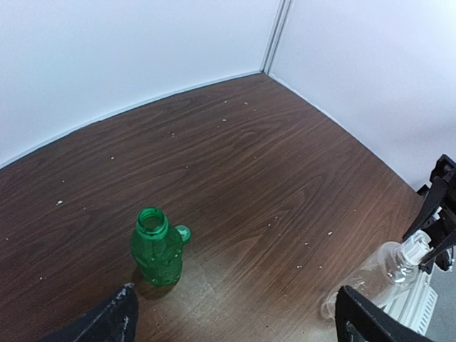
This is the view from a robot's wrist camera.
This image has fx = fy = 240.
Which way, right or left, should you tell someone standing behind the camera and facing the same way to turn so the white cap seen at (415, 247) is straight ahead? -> Right.
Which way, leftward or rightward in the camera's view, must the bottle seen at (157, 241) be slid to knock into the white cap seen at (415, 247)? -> Rightward.
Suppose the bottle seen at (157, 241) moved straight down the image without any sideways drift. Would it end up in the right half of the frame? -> No.
